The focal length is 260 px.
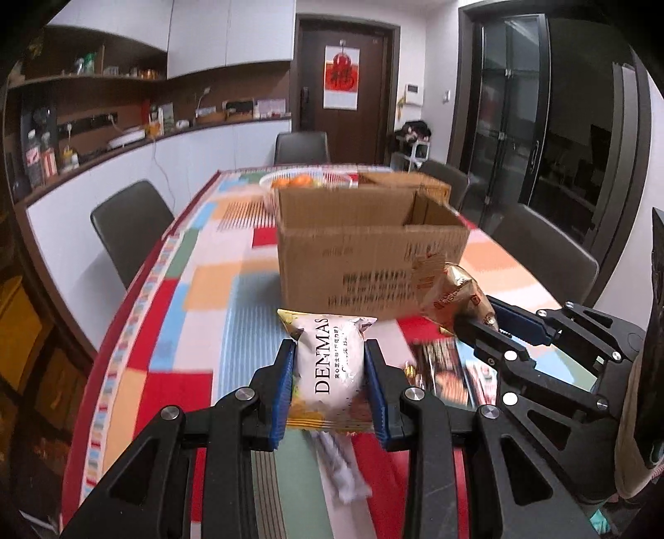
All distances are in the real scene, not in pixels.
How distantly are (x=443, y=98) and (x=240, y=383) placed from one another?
2.367 m

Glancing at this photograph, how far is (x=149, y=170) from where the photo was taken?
1.103 meters

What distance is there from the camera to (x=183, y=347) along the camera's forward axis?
29.4cm

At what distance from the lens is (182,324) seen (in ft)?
1.071

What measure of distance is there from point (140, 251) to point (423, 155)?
222.5 centimetres

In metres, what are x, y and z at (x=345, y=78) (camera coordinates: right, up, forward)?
(0.150, 1.911, 1.827)

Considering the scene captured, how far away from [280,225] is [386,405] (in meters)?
0.209

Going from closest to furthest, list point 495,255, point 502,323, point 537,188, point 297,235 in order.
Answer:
point 502,323, point 297,235, point 495,255, point 537,188

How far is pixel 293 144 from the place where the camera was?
1.562 m

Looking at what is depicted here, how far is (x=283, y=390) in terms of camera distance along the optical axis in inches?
3.26

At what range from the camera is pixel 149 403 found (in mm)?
220

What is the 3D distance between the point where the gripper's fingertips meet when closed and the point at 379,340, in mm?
209

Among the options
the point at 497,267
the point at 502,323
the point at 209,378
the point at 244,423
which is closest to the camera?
the point at 244,423

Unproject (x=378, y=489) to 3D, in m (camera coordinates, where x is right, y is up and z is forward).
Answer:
(0.046, -0.191, 0.175)

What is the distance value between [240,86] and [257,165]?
2.544ft

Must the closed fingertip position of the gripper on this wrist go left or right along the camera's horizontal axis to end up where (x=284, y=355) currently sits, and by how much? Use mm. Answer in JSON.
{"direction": "left", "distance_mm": 18}

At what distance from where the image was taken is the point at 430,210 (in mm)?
355

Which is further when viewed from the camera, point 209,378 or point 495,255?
point 495,255

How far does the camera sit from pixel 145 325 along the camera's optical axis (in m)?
0.313

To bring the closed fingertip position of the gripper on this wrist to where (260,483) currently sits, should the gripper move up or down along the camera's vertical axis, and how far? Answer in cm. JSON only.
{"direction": "down", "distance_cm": 15.1}

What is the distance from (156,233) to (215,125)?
129.6 centimetres

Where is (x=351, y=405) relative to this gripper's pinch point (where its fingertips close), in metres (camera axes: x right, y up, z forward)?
(0.009, -0.014, -0.038)

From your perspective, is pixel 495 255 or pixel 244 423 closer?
pixel 244 423

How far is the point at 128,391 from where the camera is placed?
223 mm

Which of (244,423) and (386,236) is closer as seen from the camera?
(244,423)

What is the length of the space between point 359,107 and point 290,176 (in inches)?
75.24

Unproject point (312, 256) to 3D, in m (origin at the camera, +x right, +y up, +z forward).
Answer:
(-0.017, 0.026, 0.255)
